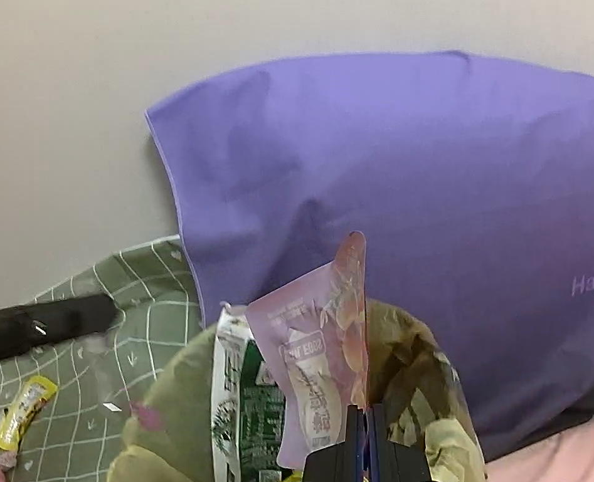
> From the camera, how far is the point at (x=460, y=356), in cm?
37.4 centimeters.
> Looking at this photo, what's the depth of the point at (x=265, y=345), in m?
0.153 meters.
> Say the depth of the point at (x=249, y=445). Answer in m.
0.232 meters.
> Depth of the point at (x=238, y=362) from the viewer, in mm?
247 millimeters.
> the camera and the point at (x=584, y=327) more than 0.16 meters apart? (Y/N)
Y.
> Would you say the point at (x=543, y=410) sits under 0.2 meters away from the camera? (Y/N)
N.
